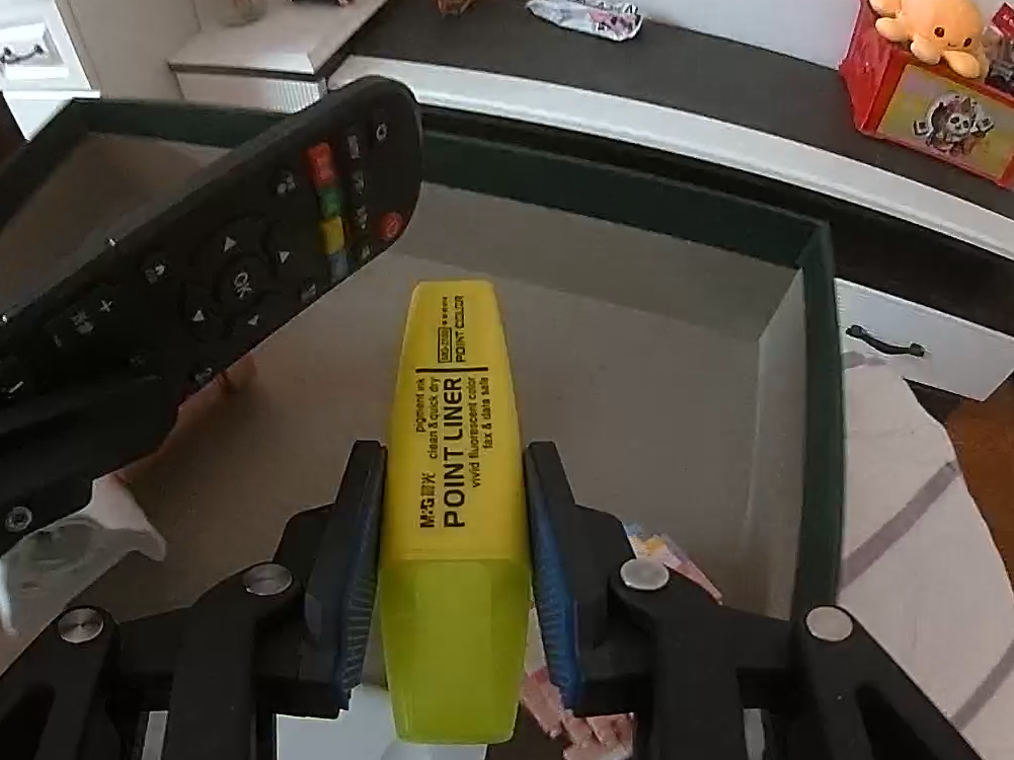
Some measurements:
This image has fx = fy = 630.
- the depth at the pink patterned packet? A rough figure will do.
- 107 millimetres
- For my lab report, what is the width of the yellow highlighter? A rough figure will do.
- 23 millimetres
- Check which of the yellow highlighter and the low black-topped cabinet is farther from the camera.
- the low black-topped cabinet
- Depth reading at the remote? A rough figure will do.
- 108 millimetres
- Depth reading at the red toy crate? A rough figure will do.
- 675 millimetres
